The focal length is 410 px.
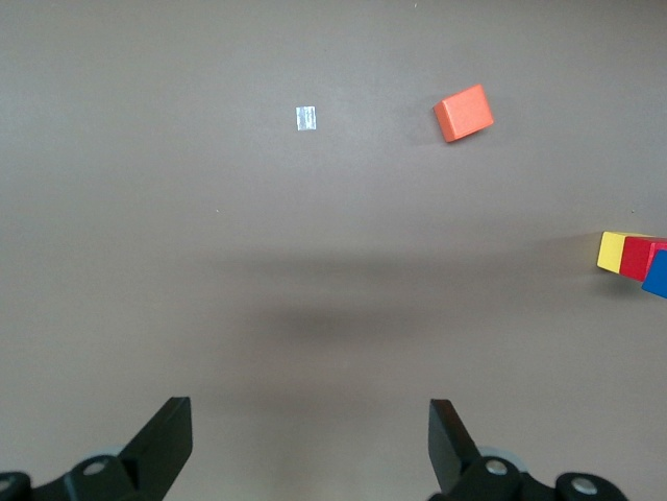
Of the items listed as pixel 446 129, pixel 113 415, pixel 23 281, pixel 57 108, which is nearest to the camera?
pixel 446 129

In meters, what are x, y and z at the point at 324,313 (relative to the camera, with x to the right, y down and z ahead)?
(-0.017, 0.084, 0.582)

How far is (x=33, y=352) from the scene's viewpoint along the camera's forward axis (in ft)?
1.994

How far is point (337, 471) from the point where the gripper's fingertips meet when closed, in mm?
543

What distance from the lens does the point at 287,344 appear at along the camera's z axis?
0.593 m

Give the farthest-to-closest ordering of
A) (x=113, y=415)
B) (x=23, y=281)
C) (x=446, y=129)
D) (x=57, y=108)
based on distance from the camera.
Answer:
(x=113, y=415)
(x=23, y=281)
(x=57, y=108)
(x=446, y=129)

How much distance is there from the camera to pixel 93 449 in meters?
0.636

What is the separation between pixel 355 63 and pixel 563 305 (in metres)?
0.437

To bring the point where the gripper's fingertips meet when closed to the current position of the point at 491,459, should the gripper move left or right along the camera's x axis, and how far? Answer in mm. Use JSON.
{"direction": "right", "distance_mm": 52}

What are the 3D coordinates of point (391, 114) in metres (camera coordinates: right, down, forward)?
(0.071, -0.184, 0.527)

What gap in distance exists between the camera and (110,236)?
1.869 feet

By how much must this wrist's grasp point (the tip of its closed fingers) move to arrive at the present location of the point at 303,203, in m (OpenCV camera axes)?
(-0.035, -0.133, 0.389)

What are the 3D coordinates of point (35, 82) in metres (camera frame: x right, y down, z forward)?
(-0.400, -0.228, 0.533)

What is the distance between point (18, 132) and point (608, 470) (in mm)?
987

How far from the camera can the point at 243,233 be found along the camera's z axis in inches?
22.18

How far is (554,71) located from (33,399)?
34.87 inches

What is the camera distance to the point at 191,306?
0.586 m

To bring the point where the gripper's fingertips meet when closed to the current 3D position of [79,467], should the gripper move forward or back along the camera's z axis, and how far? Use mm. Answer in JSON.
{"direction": "back", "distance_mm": 60}

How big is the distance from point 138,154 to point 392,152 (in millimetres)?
345

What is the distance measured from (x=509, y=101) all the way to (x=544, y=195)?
133 mm

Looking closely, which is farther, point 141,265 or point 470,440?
point 141,265

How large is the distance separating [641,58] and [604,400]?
0.471 meters

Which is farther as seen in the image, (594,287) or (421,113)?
(594,287)

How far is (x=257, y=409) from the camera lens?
24.20 inches

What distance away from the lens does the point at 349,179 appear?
54.5 cm

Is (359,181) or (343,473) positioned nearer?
(359,181)

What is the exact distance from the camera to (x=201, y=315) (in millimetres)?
589
